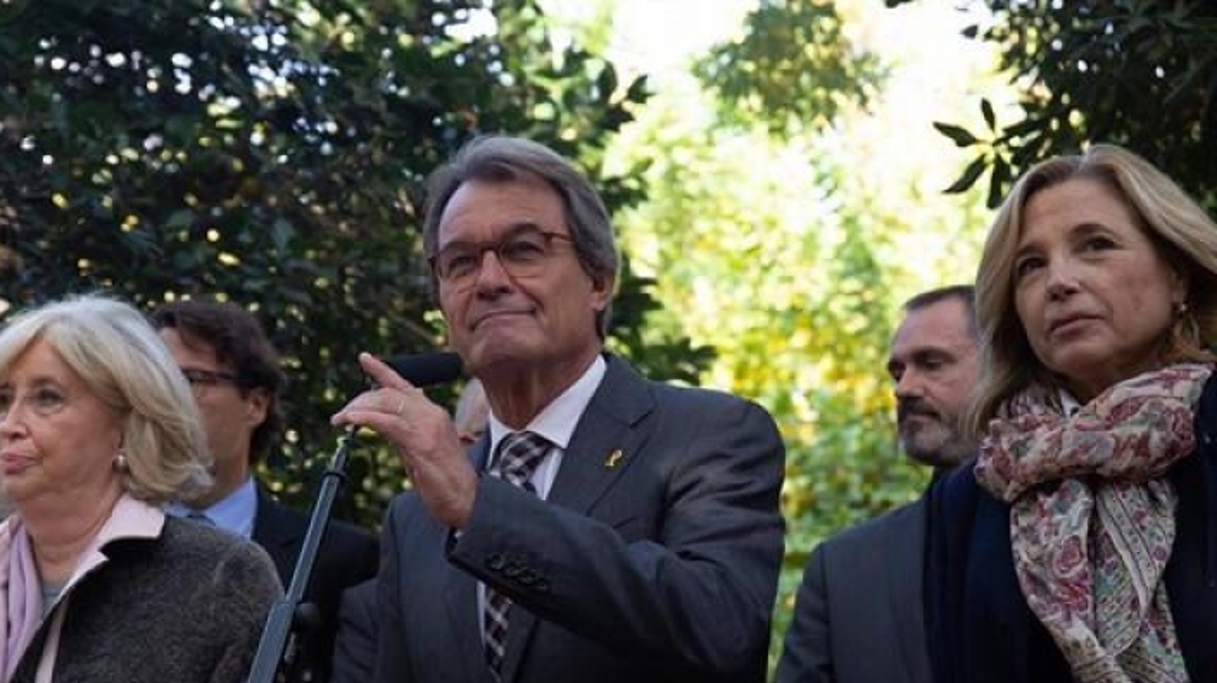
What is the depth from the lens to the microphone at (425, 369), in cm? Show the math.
Edge pixels: (390, 368), (462, 360)
True span parallel to the image plane ≈ 12.9 cm
Span in pixels = √((462 - 390)² + (368 - 360)²) = 72 px
Focal length ≈ 2500 px
Depth = focal length × true span / span in pixels = 2500 × 12.9 / 72 = 447.9 cm
